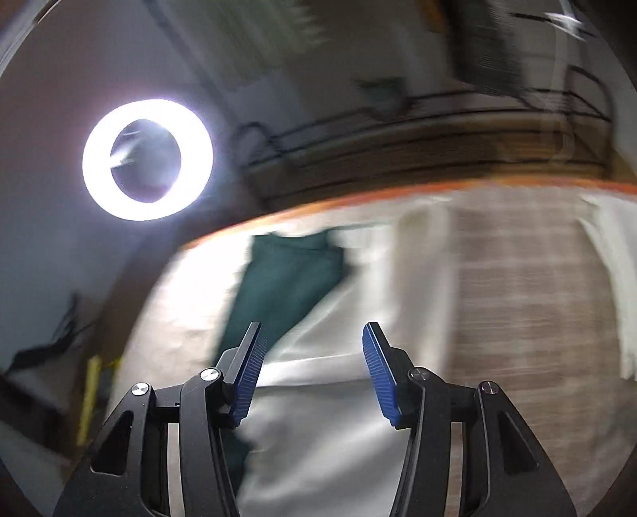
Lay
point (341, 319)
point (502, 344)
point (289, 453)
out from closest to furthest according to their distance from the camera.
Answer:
point (502, 344) < point (289, 453) < point (341, 319)

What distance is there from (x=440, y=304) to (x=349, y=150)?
103.8 centimetres

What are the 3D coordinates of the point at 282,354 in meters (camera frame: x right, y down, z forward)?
(-0.032, 0.091, 0.232)

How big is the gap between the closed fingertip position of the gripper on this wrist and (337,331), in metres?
0.097

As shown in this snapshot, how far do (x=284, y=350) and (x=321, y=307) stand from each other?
0.191ft

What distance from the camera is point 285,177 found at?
1192 millimetres

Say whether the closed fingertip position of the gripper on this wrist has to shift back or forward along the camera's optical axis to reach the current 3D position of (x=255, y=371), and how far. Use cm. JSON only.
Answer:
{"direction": "back", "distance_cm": 4.0}

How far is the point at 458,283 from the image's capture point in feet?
0.619

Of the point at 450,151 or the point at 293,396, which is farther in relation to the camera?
the point at 450,151

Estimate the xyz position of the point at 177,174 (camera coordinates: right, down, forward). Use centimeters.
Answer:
(-27.0, -17.5, 40.3)

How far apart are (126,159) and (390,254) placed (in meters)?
0.455

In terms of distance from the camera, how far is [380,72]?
2.706ft

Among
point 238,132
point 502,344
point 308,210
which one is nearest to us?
point 502,344

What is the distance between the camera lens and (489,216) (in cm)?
20.8

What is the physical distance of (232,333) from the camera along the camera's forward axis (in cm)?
27.9

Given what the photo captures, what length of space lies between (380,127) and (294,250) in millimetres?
615

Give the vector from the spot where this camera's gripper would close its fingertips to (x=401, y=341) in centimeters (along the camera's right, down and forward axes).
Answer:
(7.1, 2.8, 5.6)

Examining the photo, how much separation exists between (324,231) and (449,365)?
0.219 m

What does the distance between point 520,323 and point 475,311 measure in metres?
0.043

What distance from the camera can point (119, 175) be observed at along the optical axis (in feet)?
1.129

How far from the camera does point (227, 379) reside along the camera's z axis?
0.073m

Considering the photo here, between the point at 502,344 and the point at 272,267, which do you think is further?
the point at 272,267

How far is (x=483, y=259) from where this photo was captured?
18.8 centimetres

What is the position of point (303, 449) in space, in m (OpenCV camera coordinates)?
(-0.009, 0.157, 0.161)

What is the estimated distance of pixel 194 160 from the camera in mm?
397

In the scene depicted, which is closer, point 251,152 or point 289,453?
point 289,453

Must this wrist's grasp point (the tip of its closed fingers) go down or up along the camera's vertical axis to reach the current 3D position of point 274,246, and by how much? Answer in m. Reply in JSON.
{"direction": "up", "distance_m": 0.060}
